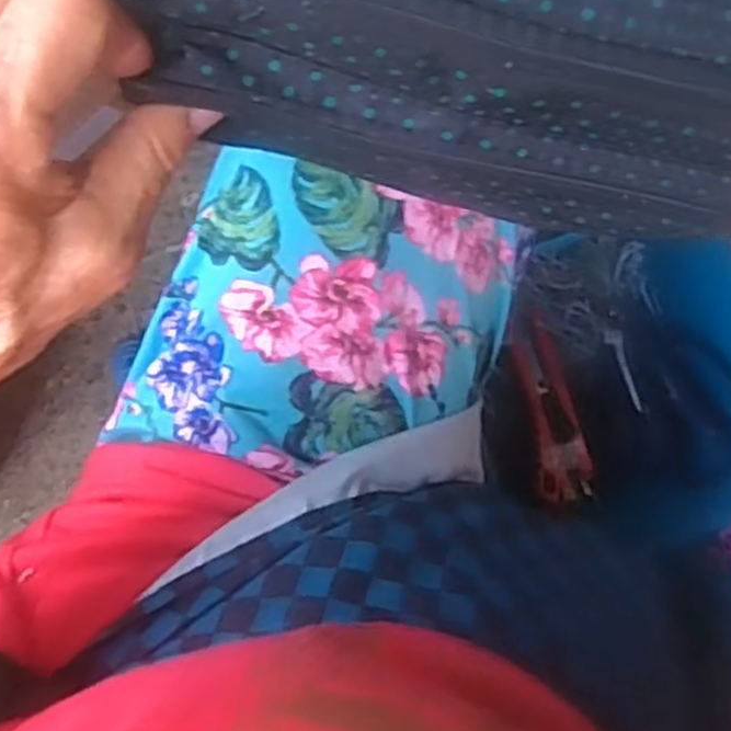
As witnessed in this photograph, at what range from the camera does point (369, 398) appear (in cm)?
35.9

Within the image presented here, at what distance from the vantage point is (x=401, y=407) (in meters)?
0.369

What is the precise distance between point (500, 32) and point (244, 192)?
0.542ft

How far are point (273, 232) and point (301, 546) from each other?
11.8 centimetres

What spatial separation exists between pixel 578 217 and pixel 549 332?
0.314 meters

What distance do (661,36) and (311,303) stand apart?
17.2cm

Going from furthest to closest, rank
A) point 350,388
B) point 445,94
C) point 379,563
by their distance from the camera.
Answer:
point 350,388 → point 379,563 → point 445,94

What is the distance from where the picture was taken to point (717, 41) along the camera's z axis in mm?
217

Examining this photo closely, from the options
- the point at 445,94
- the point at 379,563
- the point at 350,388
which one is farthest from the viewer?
the point at 350,388

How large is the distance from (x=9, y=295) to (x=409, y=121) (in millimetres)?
113

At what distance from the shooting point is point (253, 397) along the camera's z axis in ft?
1.168

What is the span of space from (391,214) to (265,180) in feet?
0.171

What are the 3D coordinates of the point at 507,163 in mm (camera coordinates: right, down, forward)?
(41, -59, 246)

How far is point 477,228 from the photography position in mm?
359

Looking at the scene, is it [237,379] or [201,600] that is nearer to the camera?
[201,600]

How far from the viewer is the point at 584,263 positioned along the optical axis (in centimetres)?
58.8

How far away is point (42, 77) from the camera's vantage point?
0.191m

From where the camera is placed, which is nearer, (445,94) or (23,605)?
(445,94)

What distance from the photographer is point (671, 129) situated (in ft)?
0.768

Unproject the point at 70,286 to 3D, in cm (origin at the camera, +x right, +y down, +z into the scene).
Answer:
(-7.5, -2.1, 22.4)

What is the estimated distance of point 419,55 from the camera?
8.50 inches

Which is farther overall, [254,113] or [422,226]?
[422,226]

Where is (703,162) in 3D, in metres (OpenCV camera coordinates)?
(0.097, -0.059, 0.244)
